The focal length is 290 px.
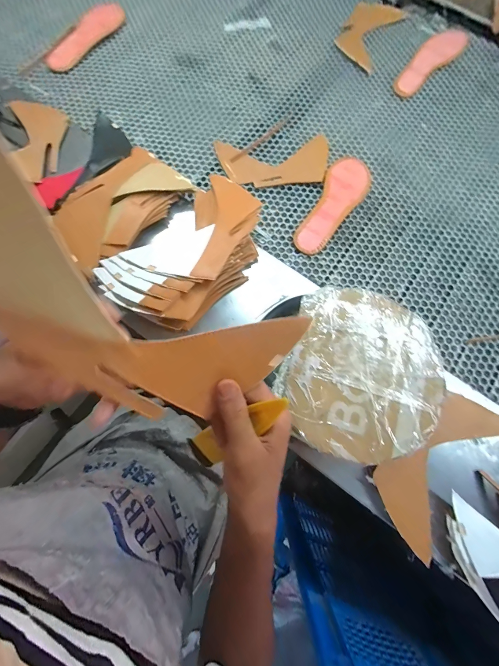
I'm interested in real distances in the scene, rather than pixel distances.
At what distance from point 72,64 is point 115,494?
2.942 ft

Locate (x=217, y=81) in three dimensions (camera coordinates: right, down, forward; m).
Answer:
(-0.076, -0.588, 0.664)

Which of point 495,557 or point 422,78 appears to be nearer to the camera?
point 495,557

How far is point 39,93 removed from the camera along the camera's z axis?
0.611 metres

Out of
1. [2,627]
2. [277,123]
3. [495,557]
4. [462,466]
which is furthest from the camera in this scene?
[277,123]

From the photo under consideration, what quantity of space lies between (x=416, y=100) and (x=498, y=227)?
1.159ft

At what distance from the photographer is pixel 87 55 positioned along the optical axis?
64.0cm

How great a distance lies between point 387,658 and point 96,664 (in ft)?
1.628

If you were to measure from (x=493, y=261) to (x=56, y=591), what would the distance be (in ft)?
2.498

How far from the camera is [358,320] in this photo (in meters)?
0.402

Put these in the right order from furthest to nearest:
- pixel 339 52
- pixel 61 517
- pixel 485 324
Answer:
1. pixel 339 52
2. pixel 485 324
3. pixel 61 517

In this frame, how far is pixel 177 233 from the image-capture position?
53.8 centimetres

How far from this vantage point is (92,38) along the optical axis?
0.658 metres

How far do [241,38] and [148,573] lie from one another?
41.21 inches

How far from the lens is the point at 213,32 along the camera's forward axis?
27.20 inches

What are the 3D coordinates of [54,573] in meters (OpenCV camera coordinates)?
(-0.144, 0.177, 0.217)

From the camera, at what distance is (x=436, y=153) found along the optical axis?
624 millimetres

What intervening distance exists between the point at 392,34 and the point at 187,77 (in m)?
0.529

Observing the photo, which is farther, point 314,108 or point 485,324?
point 314,108

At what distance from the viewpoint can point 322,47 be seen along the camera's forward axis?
699 millimetres

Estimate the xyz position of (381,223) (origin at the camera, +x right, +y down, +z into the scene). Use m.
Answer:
(0.260, -0.216, 0.566)

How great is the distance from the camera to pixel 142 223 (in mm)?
478

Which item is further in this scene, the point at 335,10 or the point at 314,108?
the point at 335,10
